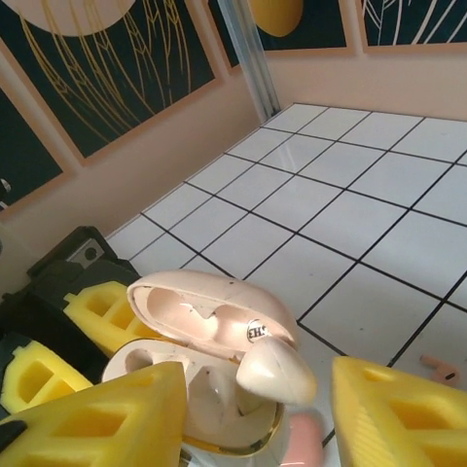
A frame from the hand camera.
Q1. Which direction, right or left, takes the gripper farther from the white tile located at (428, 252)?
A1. left

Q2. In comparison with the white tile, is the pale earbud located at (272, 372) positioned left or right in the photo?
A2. left

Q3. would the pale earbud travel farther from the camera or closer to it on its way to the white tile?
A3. farther

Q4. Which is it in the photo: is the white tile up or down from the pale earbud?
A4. up

